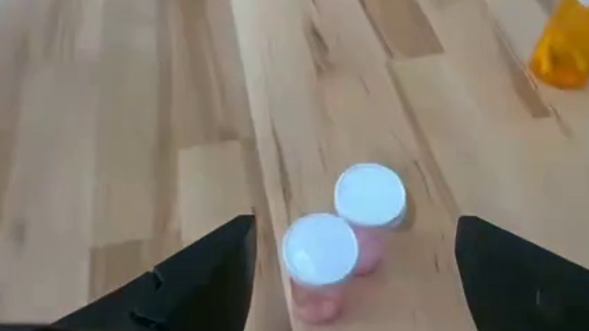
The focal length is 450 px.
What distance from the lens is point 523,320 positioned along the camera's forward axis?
0.075 metres

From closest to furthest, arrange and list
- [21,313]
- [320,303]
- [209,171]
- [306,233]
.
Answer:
[306,233] → [320,303] → [21,313] → [209,171]

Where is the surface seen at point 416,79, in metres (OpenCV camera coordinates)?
(0.079, -0.055, 0.284)

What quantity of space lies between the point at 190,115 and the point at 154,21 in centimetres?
9.2

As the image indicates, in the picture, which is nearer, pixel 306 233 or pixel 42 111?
pixel 306 233

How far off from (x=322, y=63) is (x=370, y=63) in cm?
3.2

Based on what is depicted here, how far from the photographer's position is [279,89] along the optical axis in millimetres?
282

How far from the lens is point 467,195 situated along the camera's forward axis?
238mm

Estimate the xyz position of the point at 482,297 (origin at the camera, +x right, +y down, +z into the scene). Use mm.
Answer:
(39, 27, 90)

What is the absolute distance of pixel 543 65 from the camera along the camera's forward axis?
27.5cm

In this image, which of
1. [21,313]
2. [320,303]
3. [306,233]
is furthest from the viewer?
[21,313]

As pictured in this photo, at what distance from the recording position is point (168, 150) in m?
0.259

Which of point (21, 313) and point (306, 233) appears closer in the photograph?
point (306, 233)

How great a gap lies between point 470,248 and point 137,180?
0.196m

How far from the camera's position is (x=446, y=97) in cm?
27.5

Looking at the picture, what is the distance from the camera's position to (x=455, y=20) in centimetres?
31.4

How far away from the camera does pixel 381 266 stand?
0.218 m

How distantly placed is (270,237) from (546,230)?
14.3cm

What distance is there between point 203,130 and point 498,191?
0.559ft

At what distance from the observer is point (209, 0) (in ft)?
1.082

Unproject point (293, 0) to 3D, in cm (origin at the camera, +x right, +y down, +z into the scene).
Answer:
(-0.1, -12.1, 32.8)

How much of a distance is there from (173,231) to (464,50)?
0.219 m

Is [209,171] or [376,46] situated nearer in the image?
[209,171]
